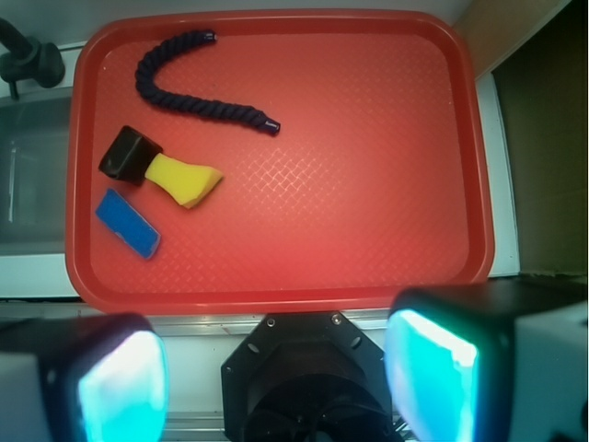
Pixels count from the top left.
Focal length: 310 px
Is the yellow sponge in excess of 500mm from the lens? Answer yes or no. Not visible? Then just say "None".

no

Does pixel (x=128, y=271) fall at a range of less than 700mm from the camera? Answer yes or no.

yes

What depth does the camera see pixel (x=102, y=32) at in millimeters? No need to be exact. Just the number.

306

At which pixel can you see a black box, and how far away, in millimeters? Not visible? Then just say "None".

(x=130, y=154), 260mm

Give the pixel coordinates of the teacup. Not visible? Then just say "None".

None

